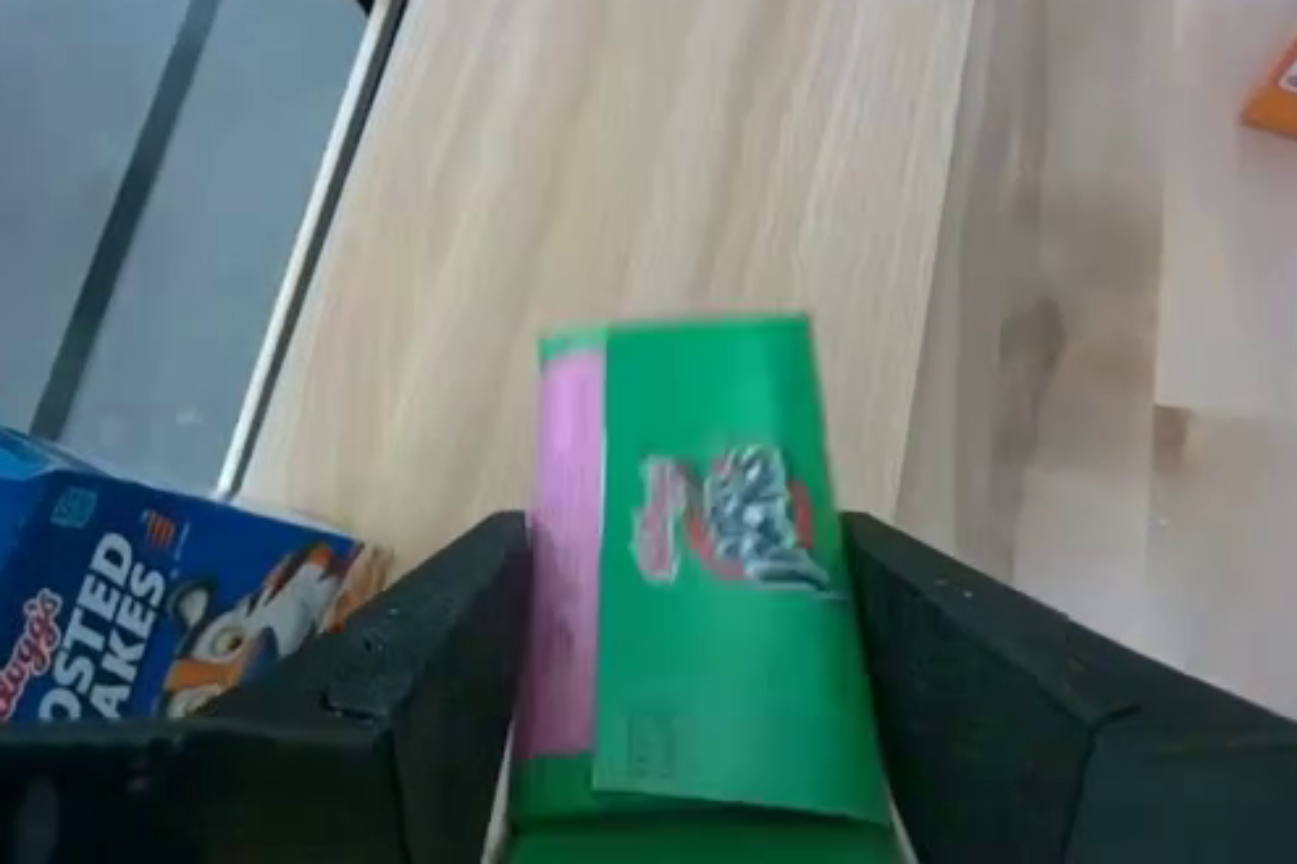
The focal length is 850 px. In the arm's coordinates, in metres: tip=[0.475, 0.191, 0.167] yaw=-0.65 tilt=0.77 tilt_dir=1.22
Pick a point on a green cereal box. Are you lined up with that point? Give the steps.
Green cereal box: pixel (707, 565)
Where the gripper would land, going straight down: (682, 547)
Gap right in the image ≈ 0.005 m
Gap up in the image ≈ -0.005 m
Image right, in the arm's axes = (cos(yaw), sin(yaw)) = (cos(-0.65), sin(-0.65)) = (0.796, -0.605)
Image up, in the arm's axes = (-sin(yaw), cos(yaw)) = (0.605, 0.796)
Move = gap right × image right + gap up × image up = 0.005 × (0.796, -0.605) + (-0.005) × (0.605, 0.796) = (0.001, -0.007) m
Goal = tip + move = (0.475, 0.191) + (0.001, -0.007) = (0.476, 0.184) m
Distance to move = √(0.001² + (-0.007)²) = 0.007 m
Lined up (within 0.02 m)? 0.007 < 0.02, so yes
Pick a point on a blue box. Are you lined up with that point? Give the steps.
Blue box: pixel (6, 628)
Where the gripper would land, going straight down: (682, 547)
Gap right in the image ≈ -0.114 m
Gap up in the image ≈ -0.006 m
Image right, in the arm's axes = (cos(yaw), sin(yaw)) = (cos(-0.65), sin(-0.65)) = (0.796, -0.605)
Image up, in the arm's axes = (-sin(yaw), cos(yaw)) = (0.605, 0.796)
Move = gap right × image right + gap up × image up = -0.114 × (0.796, -0.605) + (-0.006) × (0.605, 0.796) = (-0.094, 0.064) m
Goal = tip + move = (0.475, 0.191) + (-0.094, 0.064) = (0.381, 0.255) m
Distance to move = √((-0.094)² + 0.064²) = 0.114 m
Lined up (within 0.02 m)? 0.114 ≥ 0.02, so no
